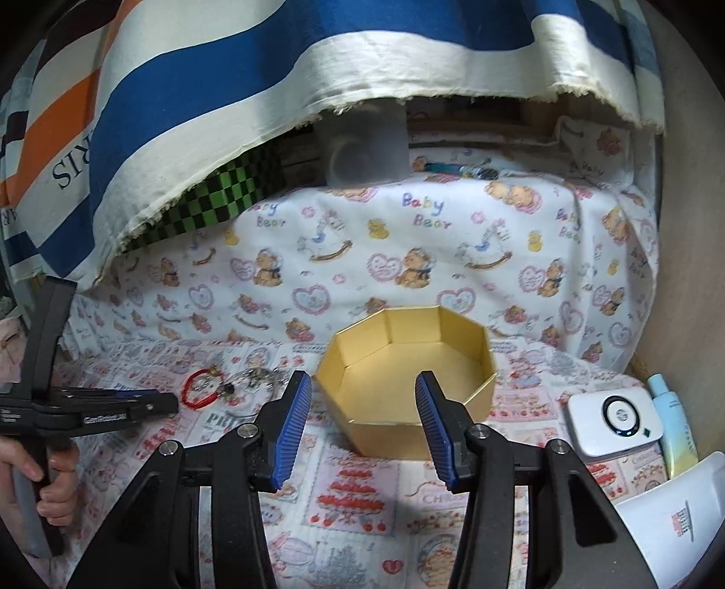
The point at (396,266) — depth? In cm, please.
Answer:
Roughly 22.7 centimetres.
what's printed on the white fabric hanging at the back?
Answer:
it has little teddy bears, hearts, rocking horses and the words "baby bear" on it.
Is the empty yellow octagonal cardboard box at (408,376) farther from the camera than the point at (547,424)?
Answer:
Yes.
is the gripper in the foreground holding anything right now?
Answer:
no, nothing
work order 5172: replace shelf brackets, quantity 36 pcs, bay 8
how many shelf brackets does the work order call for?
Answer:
it calls for 36 pcs.
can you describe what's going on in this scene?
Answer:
an open black gripper with blue pads faces a table covered in patterned cloth, with an empty yellow octagonal box in the middle. there's some jewelry with a red band to the left, and a white device and a light blue tube to the right. a hand holds another black gripper-like tool at the left edge, and a striped cloth hangs overhead.
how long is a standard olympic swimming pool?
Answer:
an olympic swimming pool is 50 meters long.
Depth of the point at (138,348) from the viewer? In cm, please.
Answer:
Roughly 30.5 centimetres.
